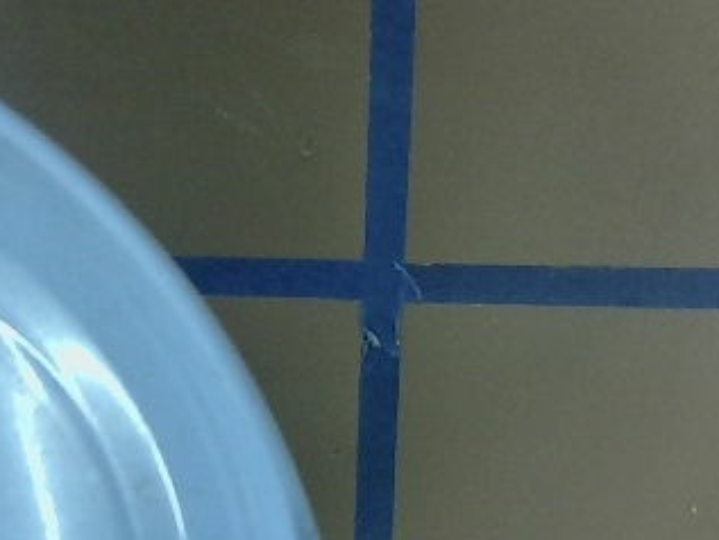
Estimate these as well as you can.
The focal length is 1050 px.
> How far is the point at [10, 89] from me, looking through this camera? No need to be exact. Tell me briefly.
It's 0.24 metres away.
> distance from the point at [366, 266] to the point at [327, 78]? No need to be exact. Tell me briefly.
Straight line: 0.05 metres.
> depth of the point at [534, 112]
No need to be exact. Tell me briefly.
Depth: 0.25 metres.
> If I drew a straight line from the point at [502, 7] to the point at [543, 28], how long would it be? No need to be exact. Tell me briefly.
~0.01 metres
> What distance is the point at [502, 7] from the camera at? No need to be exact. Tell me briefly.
The depth is 0.24 metres.
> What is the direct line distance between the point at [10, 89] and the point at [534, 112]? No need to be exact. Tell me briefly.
~0.12 metres
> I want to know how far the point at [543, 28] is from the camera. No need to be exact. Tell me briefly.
Roughly 0.24 metres.
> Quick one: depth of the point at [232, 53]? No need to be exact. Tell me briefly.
Around 0.24 metres.
